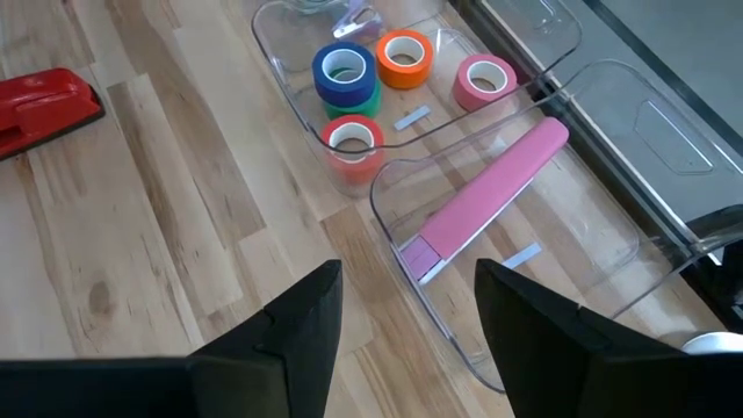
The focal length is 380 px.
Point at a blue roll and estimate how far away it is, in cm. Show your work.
Pixel: (344, 56)
Edges: (344, 42), (344, 107)
Apparent span = 107 - 42 = 65 px
Real span ≈ 6.6 cm
Depth = focal length · real span / apparent span = 380 · 6.6 / 65 = 38.6 cm
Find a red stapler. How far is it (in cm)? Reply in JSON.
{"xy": [50, 102], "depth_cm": 35.1}
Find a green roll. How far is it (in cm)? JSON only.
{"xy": [367, 109], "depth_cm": 38.5}
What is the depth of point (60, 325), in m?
0.32
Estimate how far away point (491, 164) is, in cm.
31.0
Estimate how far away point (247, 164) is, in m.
0.38
